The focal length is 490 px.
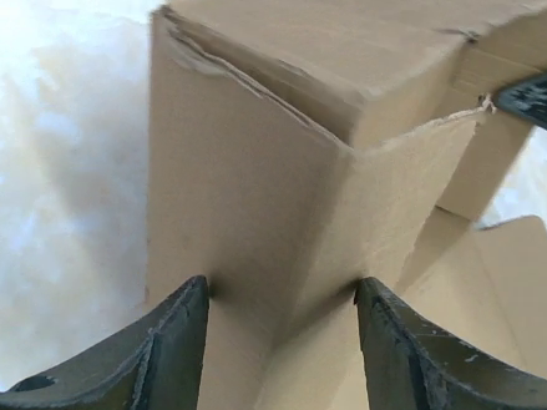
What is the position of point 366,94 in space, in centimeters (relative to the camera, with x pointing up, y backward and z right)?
(2.3, -10.2, 2.0)

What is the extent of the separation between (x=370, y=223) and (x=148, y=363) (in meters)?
0.072

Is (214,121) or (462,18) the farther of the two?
(462,18)

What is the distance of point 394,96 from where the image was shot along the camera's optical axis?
0.366 ft

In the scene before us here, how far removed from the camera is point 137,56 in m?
0.311

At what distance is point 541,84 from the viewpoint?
295 millimetres

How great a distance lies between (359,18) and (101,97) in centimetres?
19.8

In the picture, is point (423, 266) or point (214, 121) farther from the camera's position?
point (423, 266)

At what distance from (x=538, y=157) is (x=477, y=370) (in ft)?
1.616

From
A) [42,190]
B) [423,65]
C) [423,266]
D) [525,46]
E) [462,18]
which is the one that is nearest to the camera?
[423,65]

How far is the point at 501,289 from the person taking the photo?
0.367 metres

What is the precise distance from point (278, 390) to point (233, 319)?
0.121ft

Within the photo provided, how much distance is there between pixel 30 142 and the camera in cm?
26.3

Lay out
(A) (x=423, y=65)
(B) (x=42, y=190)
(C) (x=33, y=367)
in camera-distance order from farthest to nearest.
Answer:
(B) (x=42, y=190) > (C) (x=33, y=367) > (A) (x=423, y=65)

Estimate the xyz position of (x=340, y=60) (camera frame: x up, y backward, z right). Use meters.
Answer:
(0.033, -0.114, 0.016)

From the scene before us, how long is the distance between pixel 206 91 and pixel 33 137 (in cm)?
18.2

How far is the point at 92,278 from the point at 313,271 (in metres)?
0.169

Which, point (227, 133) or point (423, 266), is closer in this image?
point (227, 133)

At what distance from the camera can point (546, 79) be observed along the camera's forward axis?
0.960ft

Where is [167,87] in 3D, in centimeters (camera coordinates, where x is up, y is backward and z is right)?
(3.1, -13.1, -2.8)

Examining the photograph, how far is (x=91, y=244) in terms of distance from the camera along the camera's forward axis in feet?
0.858

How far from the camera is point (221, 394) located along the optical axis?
17.2 centimetres

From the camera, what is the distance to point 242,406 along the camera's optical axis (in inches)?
6.50
